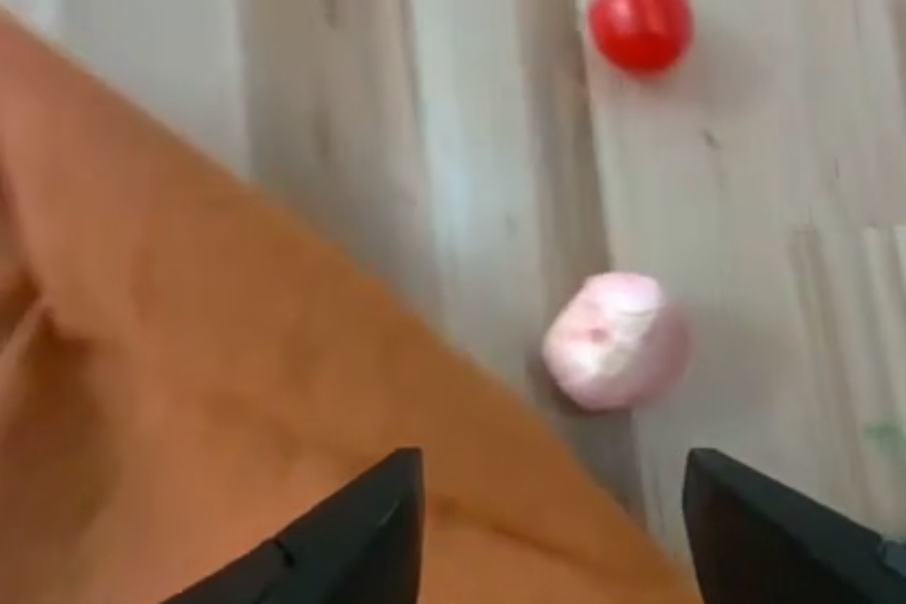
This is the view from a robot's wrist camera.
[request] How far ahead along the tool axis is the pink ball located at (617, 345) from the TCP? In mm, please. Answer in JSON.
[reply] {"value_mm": 49}
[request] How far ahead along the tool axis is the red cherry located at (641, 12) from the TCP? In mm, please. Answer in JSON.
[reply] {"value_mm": 91}
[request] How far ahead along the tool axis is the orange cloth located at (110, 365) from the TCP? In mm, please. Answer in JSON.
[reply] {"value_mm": 52}
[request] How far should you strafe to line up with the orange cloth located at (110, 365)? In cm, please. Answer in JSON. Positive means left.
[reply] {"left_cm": 9.8}
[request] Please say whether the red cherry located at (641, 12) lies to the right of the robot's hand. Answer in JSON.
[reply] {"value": true}
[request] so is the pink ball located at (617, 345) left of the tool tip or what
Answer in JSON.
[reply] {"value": false}
